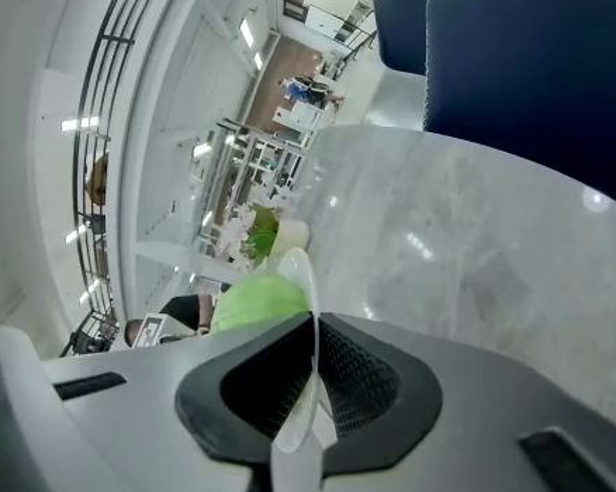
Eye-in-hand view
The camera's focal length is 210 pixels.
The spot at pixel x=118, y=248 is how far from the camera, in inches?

106.7 inches from the camera.

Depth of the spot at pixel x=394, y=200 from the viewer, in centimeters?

Estimated at 23.6 centimeters.

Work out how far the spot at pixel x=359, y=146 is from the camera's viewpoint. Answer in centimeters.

36.8 centimeters.

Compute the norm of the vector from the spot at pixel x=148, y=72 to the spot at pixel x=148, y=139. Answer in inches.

Roughly 32.0 inches.

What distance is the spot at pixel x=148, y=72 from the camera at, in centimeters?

Depth: 156.0 centimeters.

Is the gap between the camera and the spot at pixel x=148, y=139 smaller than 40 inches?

no

